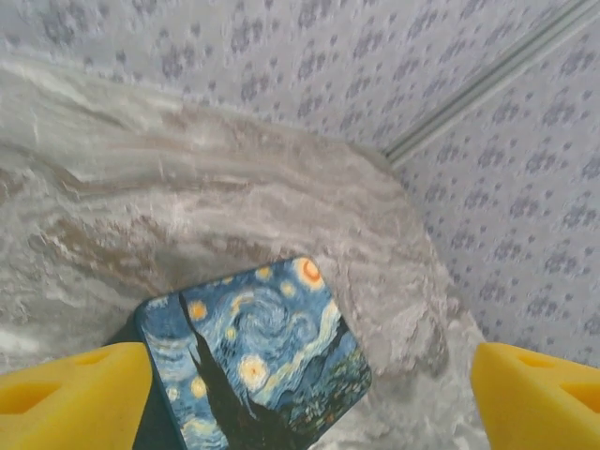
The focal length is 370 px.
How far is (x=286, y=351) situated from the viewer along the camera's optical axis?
276 millimetres

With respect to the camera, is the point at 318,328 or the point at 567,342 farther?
the point at 567,342

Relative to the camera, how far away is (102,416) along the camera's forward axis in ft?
0.25

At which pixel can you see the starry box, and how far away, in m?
(253, 361), 0.253 m

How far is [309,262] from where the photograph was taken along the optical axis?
1.123ft

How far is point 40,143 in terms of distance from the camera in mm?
305

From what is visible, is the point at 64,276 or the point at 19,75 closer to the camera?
the point at 64,276

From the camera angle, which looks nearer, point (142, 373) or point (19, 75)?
point (142, 373)

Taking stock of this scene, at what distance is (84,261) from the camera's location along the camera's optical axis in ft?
0.93

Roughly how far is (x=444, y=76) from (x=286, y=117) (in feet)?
1.03

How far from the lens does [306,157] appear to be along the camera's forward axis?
58.0 cm

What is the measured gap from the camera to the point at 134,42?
0.38 m

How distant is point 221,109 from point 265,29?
0.12m

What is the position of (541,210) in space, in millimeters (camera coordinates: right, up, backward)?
(429, 26, -642)

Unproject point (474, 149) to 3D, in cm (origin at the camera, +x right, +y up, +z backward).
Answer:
(35.1, 15.0, -72.6)

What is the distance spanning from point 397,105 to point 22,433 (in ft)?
2.39

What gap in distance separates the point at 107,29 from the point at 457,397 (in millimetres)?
635

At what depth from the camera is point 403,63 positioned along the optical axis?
592mm
